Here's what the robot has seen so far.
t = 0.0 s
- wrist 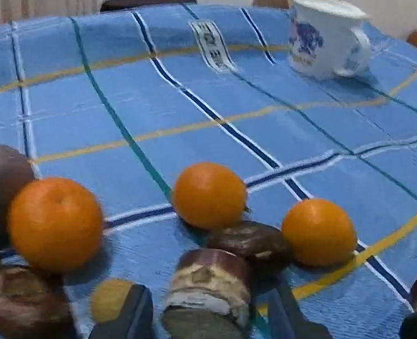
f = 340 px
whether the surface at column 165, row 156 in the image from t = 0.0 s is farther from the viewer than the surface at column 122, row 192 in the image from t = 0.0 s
Yep.
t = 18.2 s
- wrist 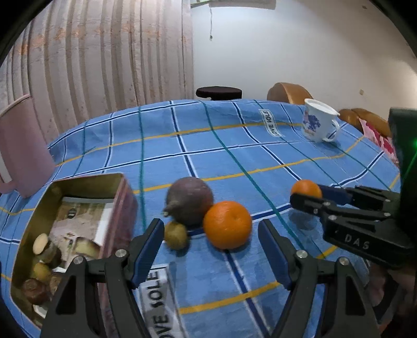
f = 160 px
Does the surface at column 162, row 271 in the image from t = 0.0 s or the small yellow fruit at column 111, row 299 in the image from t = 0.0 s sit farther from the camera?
Between the surface at column 162, row 271 in the image from t = 0.0 s and the small yellow fruit at column 111, row 299 in the image from t = 0.0 s, the more distant from the lens is the surface at column 162, row 271 in the image from t = 0.0 s.
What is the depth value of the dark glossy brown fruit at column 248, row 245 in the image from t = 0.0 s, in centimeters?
The dark glossy brown fruit at column 248, row 245 in the image from t = 0.0 s appears at a camera distance of 14.3 cm.
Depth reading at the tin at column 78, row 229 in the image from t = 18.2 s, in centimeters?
The distance between the lens and the tin at column 78, row 229 in the image from t = 18.2 s is 15.1 cm.
